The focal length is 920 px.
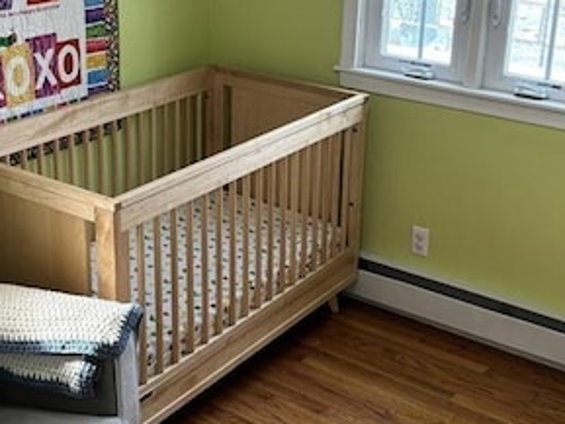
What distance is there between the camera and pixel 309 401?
3034mm

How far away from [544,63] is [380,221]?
90 centimetres

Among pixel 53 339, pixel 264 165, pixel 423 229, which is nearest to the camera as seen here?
pixel 53 339

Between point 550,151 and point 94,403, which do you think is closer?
point 94,403

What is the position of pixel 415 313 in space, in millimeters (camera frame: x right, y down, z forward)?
(504, 383, 3513)

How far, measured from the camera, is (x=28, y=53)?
2.92 metres

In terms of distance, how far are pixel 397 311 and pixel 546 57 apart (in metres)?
1.14

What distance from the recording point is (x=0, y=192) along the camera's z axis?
2.54 meters

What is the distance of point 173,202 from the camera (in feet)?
8.24

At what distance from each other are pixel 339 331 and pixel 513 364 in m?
0.64

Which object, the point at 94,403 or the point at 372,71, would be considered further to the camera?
the point at 372,71

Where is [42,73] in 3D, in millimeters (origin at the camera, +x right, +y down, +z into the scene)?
(-788, -456, 2986)

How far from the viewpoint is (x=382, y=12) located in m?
3.29

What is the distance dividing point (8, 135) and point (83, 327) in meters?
0.91

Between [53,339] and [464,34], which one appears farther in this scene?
[464,34]

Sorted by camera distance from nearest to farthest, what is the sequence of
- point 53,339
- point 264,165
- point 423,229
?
point 53,339
point 264,165
point 423,229

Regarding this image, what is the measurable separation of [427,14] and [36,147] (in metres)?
1.42

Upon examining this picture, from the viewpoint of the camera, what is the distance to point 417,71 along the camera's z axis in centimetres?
328

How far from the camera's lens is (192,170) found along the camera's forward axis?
2559mm

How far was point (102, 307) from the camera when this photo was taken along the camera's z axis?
2239 mm

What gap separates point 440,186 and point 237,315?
36.2 inches

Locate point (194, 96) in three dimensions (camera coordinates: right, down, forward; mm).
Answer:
(-347, -456, 3604)

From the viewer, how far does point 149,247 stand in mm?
3061
